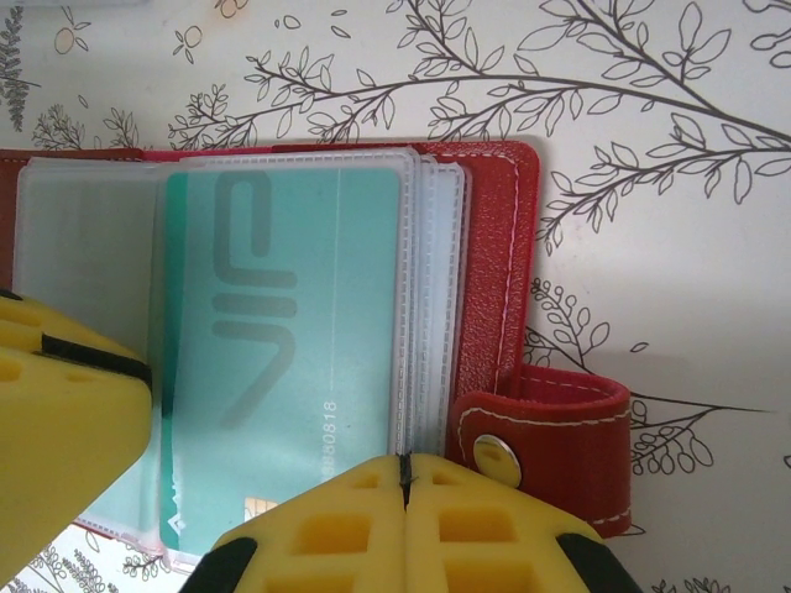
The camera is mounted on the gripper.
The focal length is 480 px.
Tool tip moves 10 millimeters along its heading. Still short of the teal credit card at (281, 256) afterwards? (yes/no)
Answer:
Yes
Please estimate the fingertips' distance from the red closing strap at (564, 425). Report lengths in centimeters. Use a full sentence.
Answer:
The red closing strap at (564, 425) lies roughly 3.6 centimeters from the fingertips.
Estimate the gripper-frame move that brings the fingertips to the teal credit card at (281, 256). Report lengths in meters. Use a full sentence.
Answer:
The hand-frame displacement from the fingertips to the teal credit card at (281, 256) is 0.025 meters left, 0.037 meters up and 0.024 meters forward.
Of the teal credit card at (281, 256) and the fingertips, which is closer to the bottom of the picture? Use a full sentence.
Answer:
The fingertips are nearer the bottom of the picture than the teal credit card at (281, 256).
